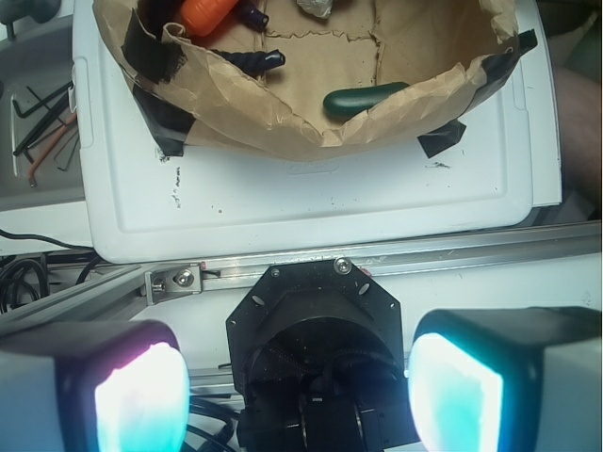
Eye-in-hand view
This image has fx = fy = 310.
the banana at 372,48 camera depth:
Banana not visible
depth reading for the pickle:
26.5 centimeters
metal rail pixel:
396,258
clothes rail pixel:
No clothes rail visible
